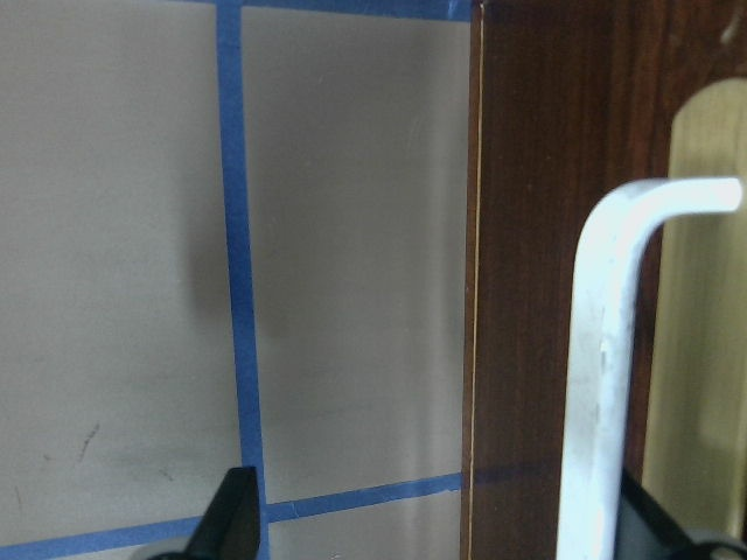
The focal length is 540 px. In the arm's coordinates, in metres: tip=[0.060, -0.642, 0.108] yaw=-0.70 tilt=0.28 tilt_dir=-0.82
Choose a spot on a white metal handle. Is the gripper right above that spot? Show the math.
White metal handle: at (623, 221)
Going straight down, the gripper lands at: (340, 367)
Offset right in the image ≈ 0.033 m
Offset up in the image ≈ 0.075 m
Image right, in the arm's axes = (cos(yaw), sin(yaw)) = (cos(-0.70), sin(-0.70)) = (0.765, -0.644)
Image up, in the arm's axes = (-sin(yaw), cos(yaw)) = (0.644, 0.765)
Move = offset right × image right + offset up × image up = 0.033 × (0.765, -0.644) + 0.075 × (0.644, 0.765) = (0.074, 0.036) m
Target = tip + move = (0.060, -0.642) + (0.074, 0.036) = (0.134, -0.606) m
Length of the move = √(0.074² + 0.036²) = 0.082 m
Lined up (within 0.02 m)? 0.082 ≥ 0.02, so no
